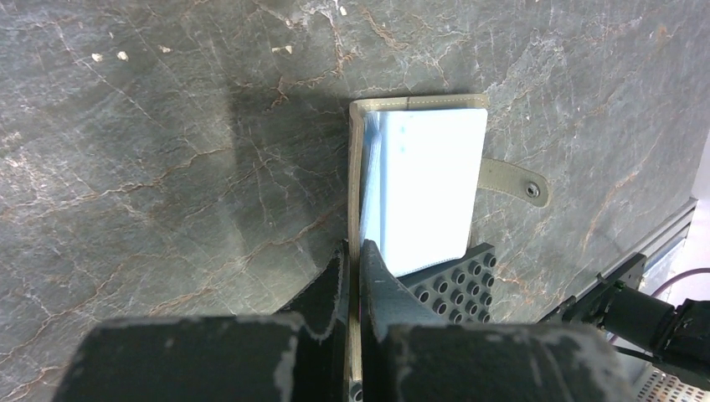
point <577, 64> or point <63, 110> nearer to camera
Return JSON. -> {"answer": "point <63, 110>"}
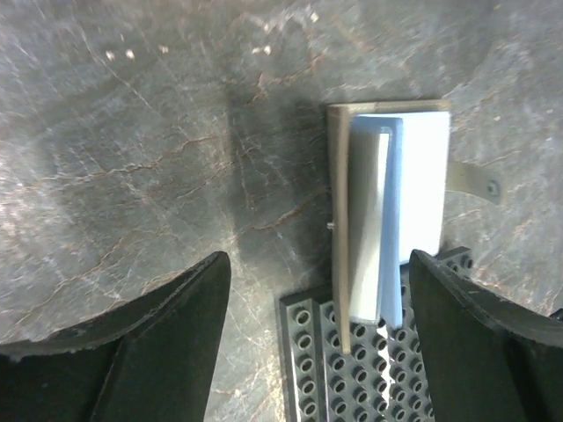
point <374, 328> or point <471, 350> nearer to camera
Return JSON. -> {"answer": "point <471, 350>"}
